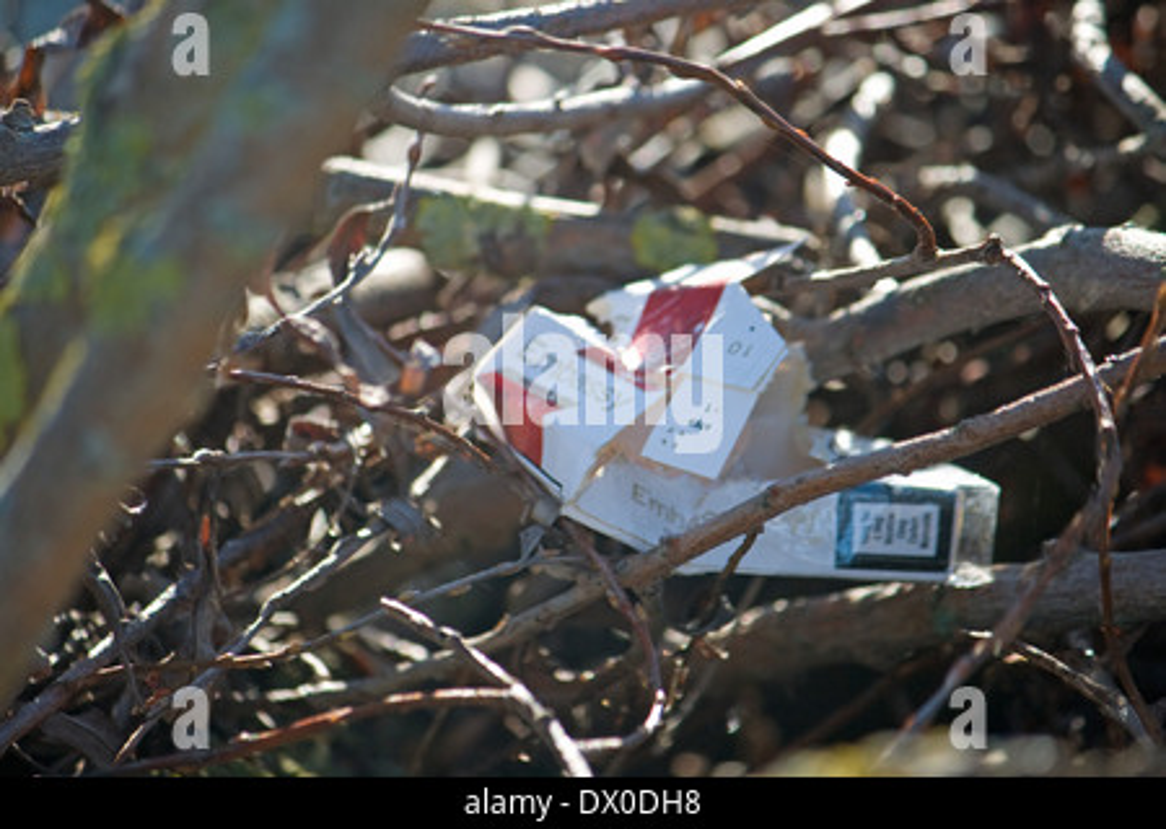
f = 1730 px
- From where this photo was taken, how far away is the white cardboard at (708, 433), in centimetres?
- 43.2 centimetres
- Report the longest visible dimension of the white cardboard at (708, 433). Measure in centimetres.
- 13.5 centimetres
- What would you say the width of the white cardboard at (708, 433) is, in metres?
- 0.082 metres
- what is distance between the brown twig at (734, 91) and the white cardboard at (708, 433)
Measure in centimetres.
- 8.6 centimetres
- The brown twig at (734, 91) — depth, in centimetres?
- 39.9 centimetres
